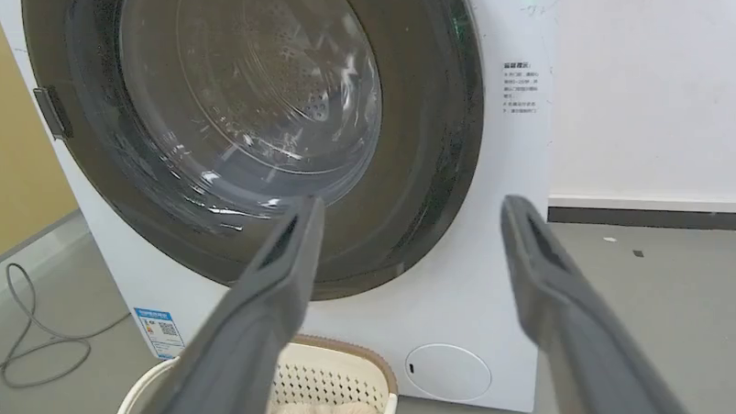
The photo places the surface at (x=660, y=25) at a depth of 735 millimetres.
The distance between the lens and the door at (x=249, y=69) is 509 millimetres.
The depth of the surface at (x=412, y=376) minus the depth of the surface at (x=484, y=8) comes out to 263 millimetres.
The camera is separated from the surface at (x=250, y=182) by 578 millimetres.
Seen from the camera, of the surface at (x=179, y=272) and the surface at (x=258, y=62) the further one is the surface at (x=179, y=272).
